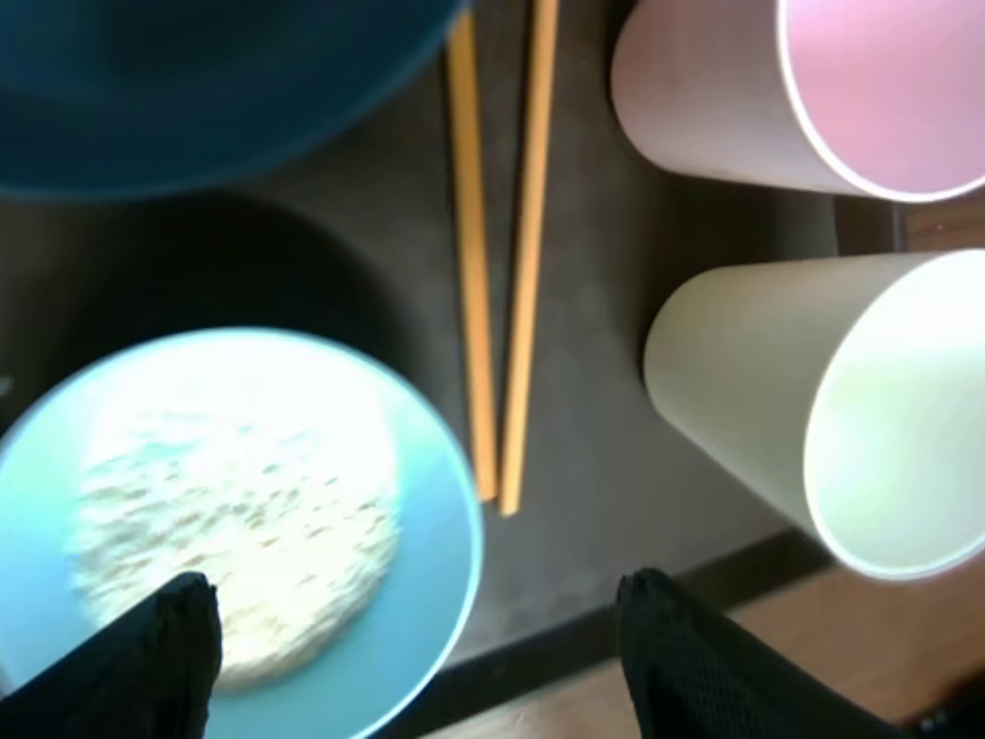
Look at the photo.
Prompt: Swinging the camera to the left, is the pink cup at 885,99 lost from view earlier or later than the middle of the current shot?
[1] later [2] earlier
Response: 2

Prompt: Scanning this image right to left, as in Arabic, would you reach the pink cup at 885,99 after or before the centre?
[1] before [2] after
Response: 1

